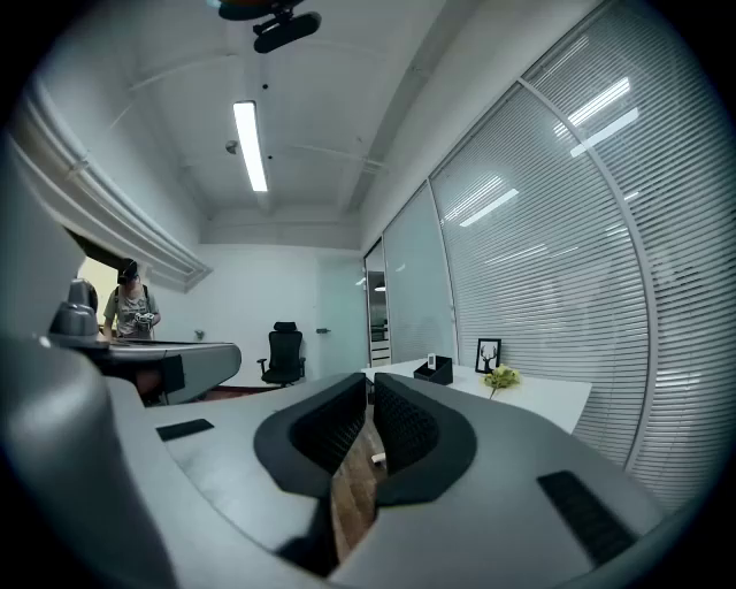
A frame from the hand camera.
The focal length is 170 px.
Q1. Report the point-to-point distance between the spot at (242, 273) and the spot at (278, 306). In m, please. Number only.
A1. 0.90

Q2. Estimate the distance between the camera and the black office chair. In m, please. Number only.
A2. 2.43

